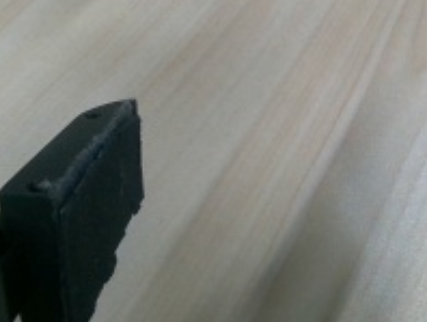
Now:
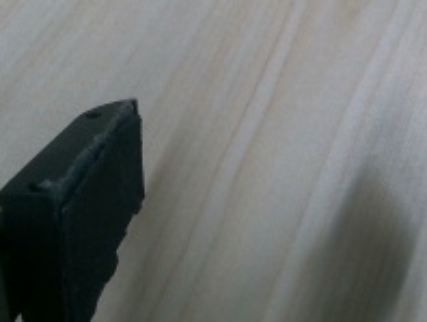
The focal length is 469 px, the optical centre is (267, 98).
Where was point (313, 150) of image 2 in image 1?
[380, 182]
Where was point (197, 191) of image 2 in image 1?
[281, 205]
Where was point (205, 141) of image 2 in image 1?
[290, 164]
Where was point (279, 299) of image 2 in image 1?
[344, 306]
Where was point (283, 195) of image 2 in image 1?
[353, 217]
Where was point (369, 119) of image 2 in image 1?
out of view
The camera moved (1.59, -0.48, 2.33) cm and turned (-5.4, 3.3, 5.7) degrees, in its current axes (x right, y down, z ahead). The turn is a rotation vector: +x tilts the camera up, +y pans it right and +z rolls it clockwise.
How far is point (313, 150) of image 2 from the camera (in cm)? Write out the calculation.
Same point in image 1: (380, 182)
Lens distortion: small
Corrected for the turn = (380, 182) rotated by (5.4, -3.3, -5.7) degrees = (356, 126)
Disparity in x = 356 − 313 = 43 px
Pixels from centre = 356 − 267 = 89 px
Depth = (focal length × move right − pixels from centre × move ahead) / disparity = (469 × 1.59 − 89 × 2.33) / 43 = (745.71 − 207.37) / 43 = 538.34 / 43 = 12.5 cm
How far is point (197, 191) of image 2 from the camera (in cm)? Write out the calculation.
Same point in image 1: (281, 205)
Lens distortion: small
Corrected for the turn = (281, 205) rotated by (5.4, -3.3, -5.7) degrees = (262, 159)
Disparity in x = 262 − 197 = 65 px
Pixels from centre = 262 − 267 = -5 px
Depth = (focal length × move right − pixels from centre × move ahead) / disparity = (469 × 1.59 − (-5) × 2.33) / 65 = (745.71 − (-11.65)) / 65 = 757.36 / 65 = 11.7 cm
